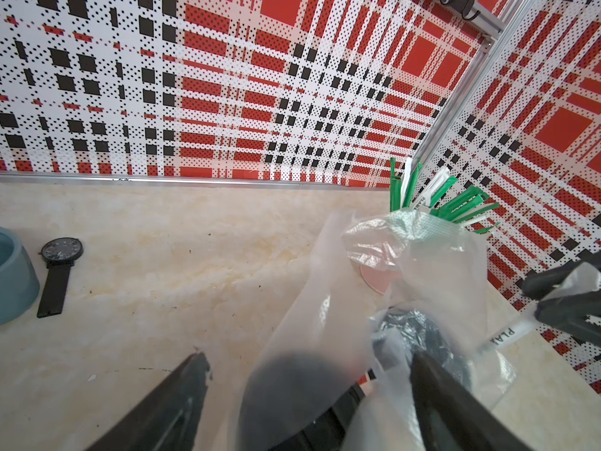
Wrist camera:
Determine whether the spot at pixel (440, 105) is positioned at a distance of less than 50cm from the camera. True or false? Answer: false
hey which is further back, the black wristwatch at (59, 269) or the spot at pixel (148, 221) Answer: spot at pixel (148, 221)
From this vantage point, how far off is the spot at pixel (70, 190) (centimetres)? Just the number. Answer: 42.8
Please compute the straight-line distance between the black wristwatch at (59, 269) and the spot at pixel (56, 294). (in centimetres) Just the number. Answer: 3.6
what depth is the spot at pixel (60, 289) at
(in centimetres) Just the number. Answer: 31.6
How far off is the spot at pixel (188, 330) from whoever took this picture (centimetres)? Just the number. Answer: 33.1
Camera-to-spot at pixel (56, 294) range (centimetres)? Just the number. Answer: 31.1
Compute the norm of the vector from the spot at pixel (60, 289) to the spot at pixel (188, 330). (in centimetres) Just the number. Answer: 15.8
